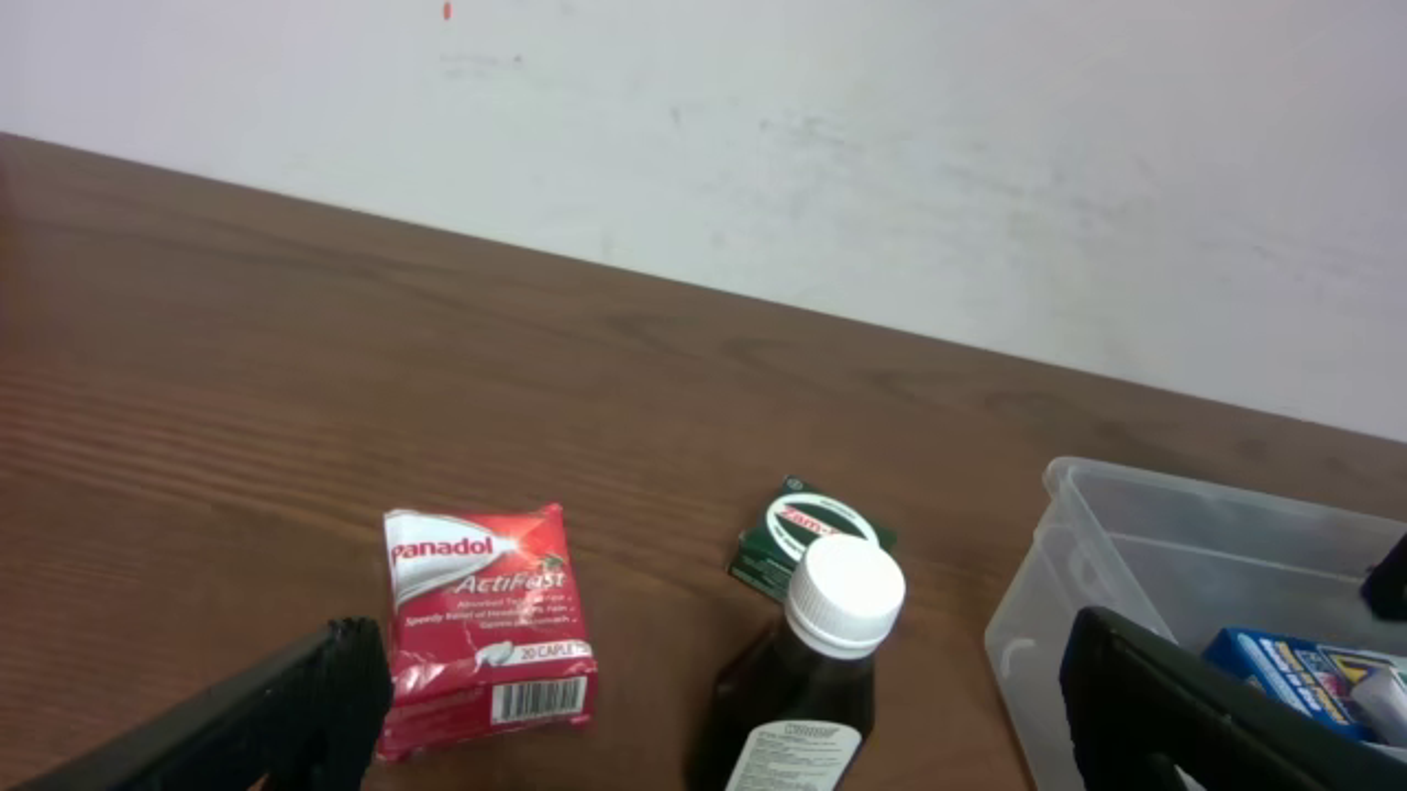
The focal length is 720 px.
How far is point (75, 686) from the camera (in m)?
0.23
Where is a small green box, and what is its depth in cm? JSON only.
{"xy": [803, 515], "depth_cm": 34.8}
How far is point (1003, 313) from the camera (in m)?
0.62
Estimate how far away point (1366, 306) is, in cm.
61.2
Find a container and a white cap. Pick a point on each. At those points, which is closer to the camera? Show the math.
Container: at (1199, 556), depth ≈ 31.3 cm
White cap: at (847, 581), depth ≈ 19.5 cm
Depths: 19.5 < 31.3
Closer: white cap
